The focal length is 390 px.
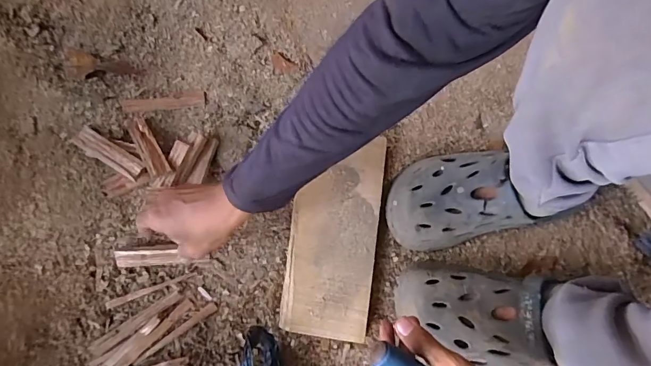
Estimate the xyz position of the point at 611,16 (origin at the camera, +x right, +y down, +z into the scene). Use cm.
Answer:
(12.1, -7.0, 16.5)

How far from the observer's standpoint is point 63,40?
60.3 centimetres

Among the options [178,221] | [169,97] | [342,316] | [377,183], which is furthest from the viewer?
[169,97]

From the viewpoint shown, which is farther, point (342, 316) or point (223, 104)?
point (223, 104)

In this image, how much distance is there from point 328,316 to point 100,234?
31.3cm

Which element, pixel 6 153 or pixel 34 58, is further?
pixel 34 58

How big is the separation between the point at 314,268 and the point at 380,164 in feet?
0.532

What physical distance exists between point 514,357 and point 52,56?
756 mm

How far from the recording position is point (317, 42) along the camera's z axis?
615 millimetres

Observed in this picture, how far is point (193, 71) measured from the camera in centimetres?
60.7

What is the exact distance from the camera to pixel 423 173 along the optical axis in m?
0.526

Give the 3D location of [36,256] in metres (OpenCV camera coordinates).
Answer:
(-0.362, 0.091, 0.490)

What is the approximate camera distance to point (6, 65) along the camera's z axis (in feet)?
1.878

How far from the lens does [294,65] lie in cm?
60.0

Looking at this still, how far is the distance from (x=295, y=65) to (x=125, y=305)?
0.406 m

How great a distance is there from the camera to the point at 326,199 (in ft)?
1.672

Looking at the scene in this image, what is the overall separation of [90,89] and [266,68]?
0.258 meters

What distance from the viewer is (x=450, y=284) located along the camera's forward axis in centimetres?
47.0

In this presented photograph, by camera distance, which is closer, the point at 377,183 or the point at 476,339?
the point at 476,339

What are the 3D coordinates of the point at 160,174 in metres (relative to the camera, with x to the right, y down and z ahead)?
(-0.210, -0.011, 0.499)

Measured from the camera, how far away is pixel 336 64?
0.336 meters

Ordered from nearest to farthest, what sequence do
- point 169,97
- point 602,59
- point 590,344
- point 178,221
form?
point 602,59, point 590,344, point 178,221, point 169,97

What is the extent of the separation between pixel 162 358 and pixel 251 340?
0.132 metres
